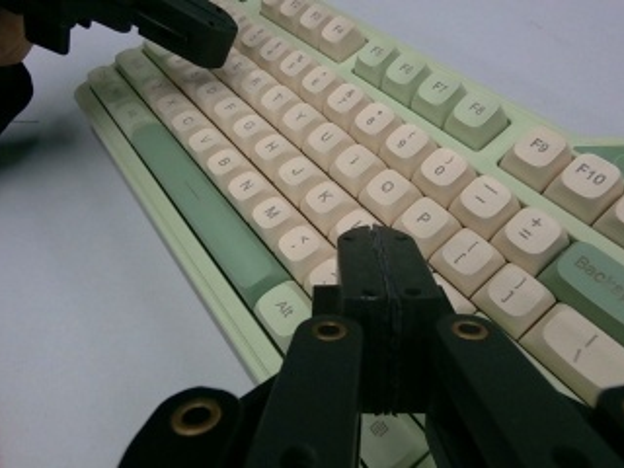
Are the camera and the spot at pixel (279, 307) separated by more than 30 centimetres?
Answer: No
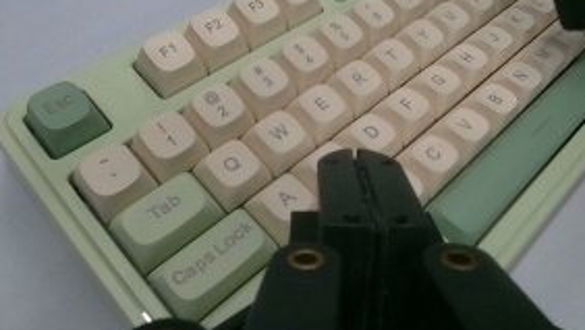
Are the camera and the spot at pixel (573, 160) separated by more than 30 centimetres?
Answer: No
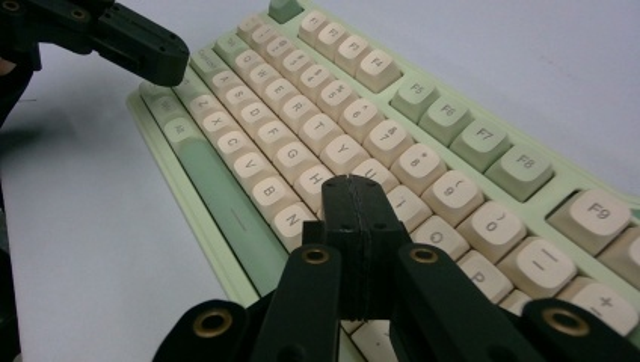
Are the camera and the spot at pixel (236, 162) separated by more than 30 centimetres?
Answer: No
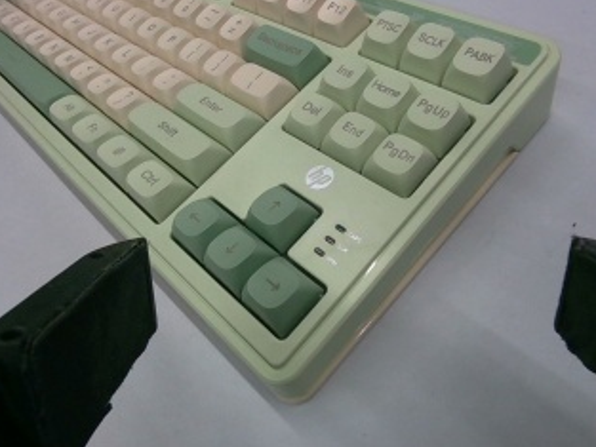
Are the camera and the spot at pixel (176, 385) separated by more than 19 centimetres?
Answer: No
